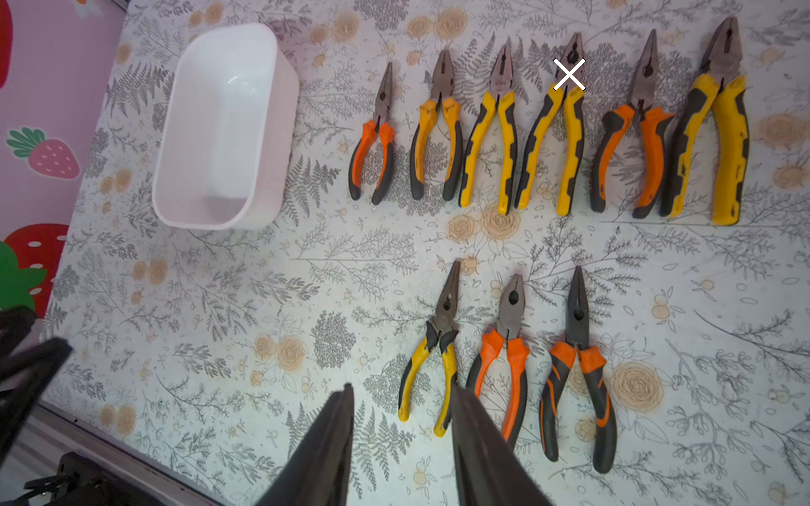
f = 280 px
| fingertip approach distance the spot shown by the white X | 272 millimetres. |
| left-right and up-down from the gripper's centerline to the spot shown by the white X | Right by 172 millimetres; up by 106 millimetres. |
